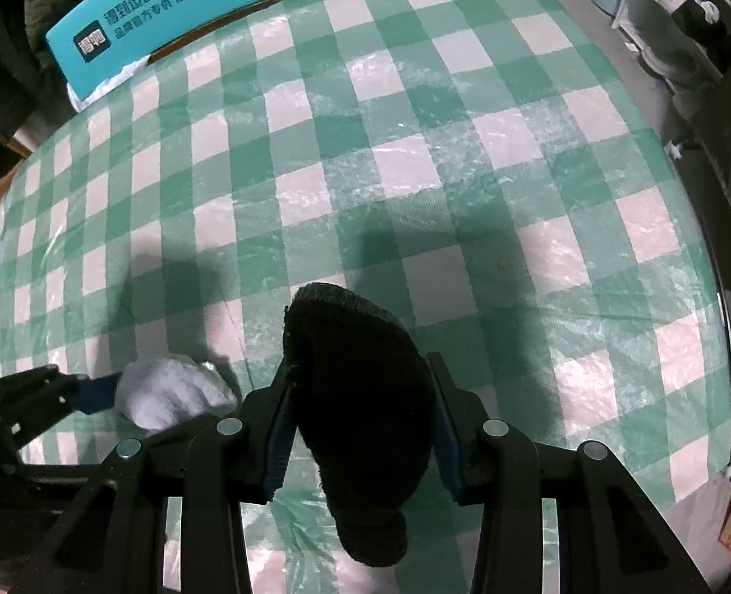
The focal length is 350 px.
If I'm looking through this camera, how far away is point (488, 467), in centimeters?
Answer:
6.8 centimeters.
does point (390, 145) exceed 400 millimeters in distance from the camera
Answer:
No.
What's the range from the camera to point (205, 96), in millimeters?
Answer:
206 millimeters.
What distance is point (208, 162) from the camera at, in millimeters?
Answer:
202 millimeters.
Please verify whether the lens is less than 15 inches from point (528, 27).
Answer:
Yes.
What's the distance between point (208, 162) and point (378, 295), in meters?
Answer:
0.145 meters.
